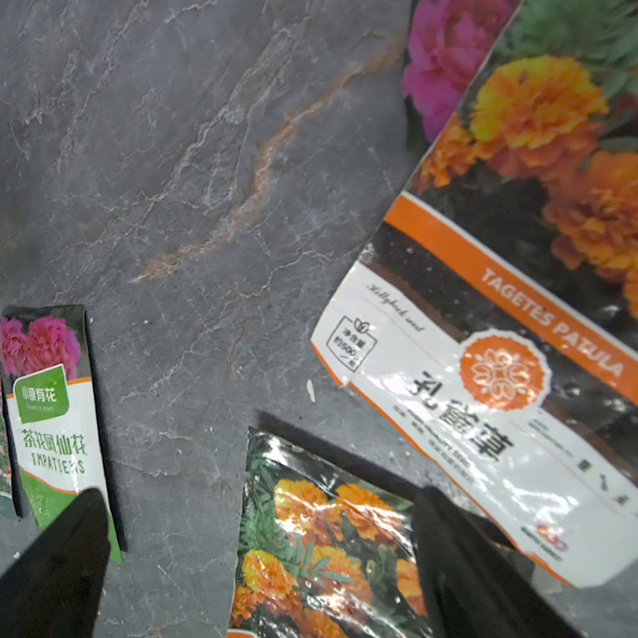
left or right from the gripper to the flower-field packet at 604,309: Right.
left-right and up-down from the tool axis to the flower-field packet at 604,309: Right by 9.2 centimeters and up by 2.6 centimeters.
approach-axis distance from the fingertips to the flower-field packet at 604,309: 3.7 centimeters.
